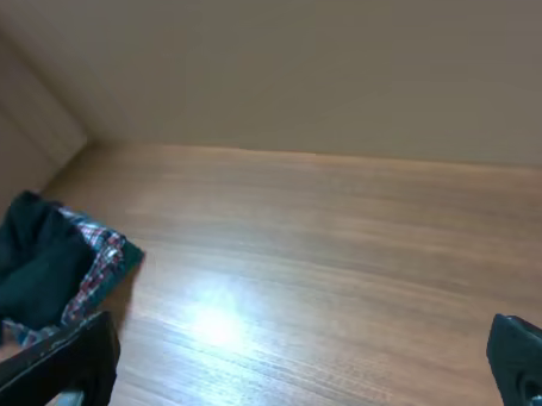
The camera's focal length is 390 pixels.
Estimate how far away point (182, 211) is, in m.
0.734
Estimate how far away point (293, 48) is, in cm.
57.6
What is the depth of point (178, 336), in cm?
55.2
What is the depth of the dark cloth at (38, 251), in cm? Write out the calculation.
Real size ≈ 19.3 cm
Edges: (4, 318), (59, 213)
Apparent size = √((59 − 4)² + (318 − 213)²) = 119 px
Distance = focal length × real size ÷ apparent size = 390 × 19.3 ÷ 119 = 63.3 cm
